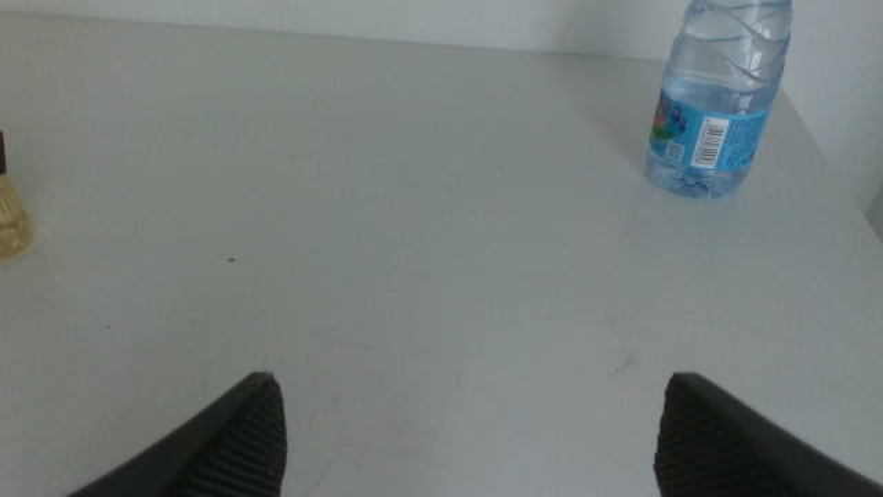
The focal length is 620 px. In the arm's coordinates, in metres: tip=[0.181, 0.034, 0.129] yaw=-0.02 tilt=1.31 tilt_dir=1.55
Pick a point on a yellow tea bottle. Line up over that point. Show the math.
Yellow tea bottle: pixel (17, 235)
Where the gripper would land: below the picture
Error right in the picture ≈ -0.246 m
Error up in the picture ≈ 0.213 m
Picture right, in the arm's axes = (cos(yaw), sin(yaw)) = (cos(-0.02), sin(-0.02)) = (1.000, -0.020)
Picture up, in the arm's axes = (-sin(yaw), cos(yaw)) = (0.020, 1.000)
Move = error right × picture right + error up × picture up = -0.246 × (1.000, -0.020) + 0.213 × (0.020, 1.000) = (-0.242, 0.218) m
Goal = tip + move = (0.181, 0.034) + (-0.242, 0.218) = (-0.061, 0.252) m
Length of the move = √((-0.242)² + 0.218²) = 0.326 m
Already lined up (within 0.02 m)? 0.326 ≥ 0.02, so no
